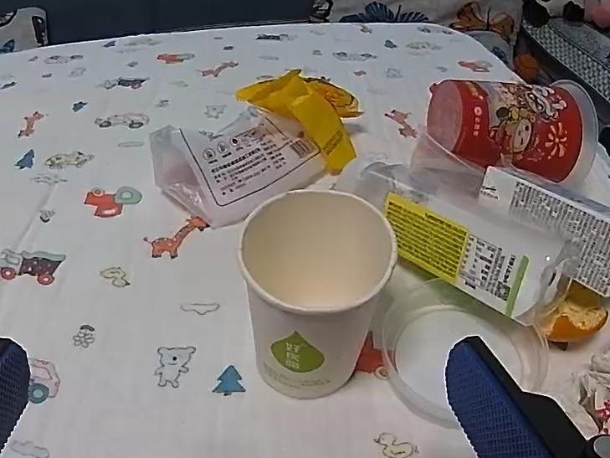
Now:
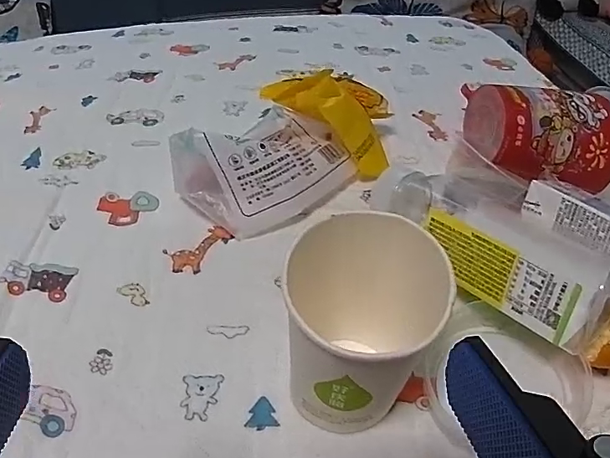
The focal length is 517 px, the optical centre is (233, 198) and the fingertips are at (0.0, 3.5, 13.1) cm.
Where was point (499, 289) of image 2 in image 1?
[453, 265]
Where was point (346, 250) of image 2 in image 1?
[297, 223]
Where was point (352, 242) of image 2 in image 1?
[303, 216]
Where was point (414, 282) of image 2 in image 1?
[360, 251]
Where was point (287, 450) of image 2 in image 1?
[251, 413]
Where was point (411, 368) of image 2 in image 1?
[362, 334]
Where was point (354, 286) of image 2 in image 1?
[305, 255]
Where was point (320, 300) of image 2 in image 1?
[273, 266]
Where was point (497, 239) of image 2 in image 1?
[449, 218]
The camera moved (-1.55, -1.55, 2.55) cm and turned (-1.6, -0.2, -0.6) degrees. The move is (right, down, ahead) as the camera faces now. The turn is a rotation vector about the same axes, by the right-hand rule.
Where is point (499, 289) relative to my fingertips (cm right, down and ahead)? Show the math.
Match in image 1: (453, 265)
Lens distortion: too large to triangulate
Estimated depth ≈ 23.3 cm
Right of the camera ≈ 13.4 cm
Down from the camera ≈ 4.6 cm
Offset = (right, down, depth) − fingertips = (13.4, 4.6, 23.3) − (0.0, 3.5, 13.1) = (13.4, 1.1, 10.2) cm
Between the fingers? no
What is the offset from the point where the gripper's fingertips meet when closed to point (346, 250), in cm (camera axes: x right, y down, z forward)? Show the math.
Match in image 1: (297, 223)
Lens distortion: small
With the camera's turn undone = (297, 223) rotated by (1.6, 0.2, 0.6) degrees = (299, 209)
Parallax in x = 299 − 346 = -47 px
Pixels from centre = 299 − 233 = 66 px
Depth = (focal length × move right − pixels from centre × move ahead) / parallax = (517 × (-1.55) − 66 × 2.55) / (-47) = (-801.35 − 168.3) / (-47) = -969.65 / (-47) = 20.6 cm
Right of the camera = (x − centre x) × depth / focal length = (346 − 233) × 20.6 / 517 = 4.5 cm
Down from the camera = (y − centre y) × depth / focal length = (250 − 198) × 20.6 / 517 = 2.1 cm
Offset = (right, down, depth) − fingertips = (4.5, 2.1, 20.6) − (0.0, 3.5, 13.1) = (4.5, -1.4, 7.5) cm
Between the fingers? no
